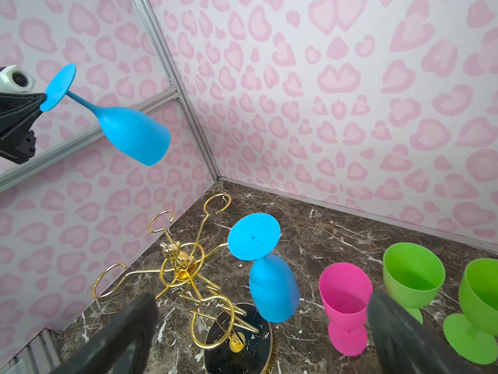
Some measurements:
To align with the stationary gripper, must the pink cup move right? no
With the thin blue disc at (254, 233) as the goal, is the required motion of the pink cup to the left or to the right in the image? left
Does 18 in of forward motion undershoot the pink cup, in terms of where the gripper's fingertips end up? no
